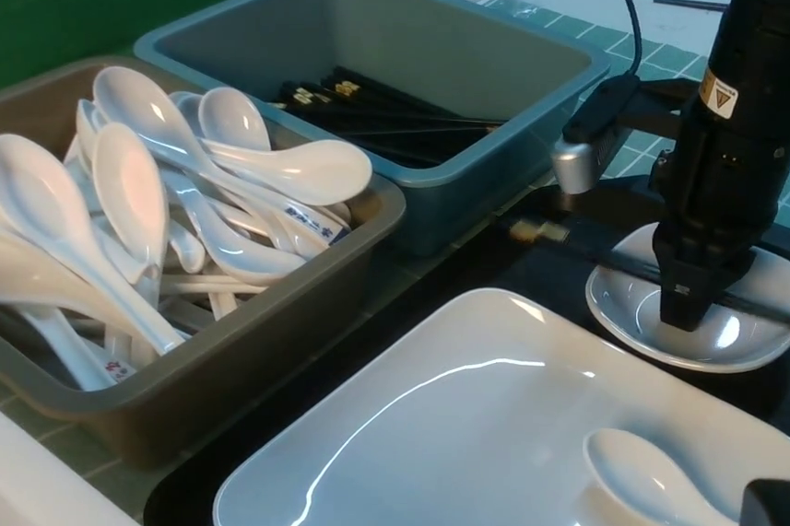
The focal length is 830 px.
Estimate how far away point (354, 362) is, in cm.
49.9
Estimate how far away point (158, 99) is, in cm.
48.6
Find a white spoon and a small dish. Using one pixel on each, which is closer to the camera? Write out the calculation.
White spoon: at (642, 479), depth ≈ 44.1 cm
Small dish: at (736, 341), depth ≈ 49.7 cm
Comparison: 44.1 < 49.7
Answer: white spoon
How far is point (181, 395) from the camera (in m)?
0.41
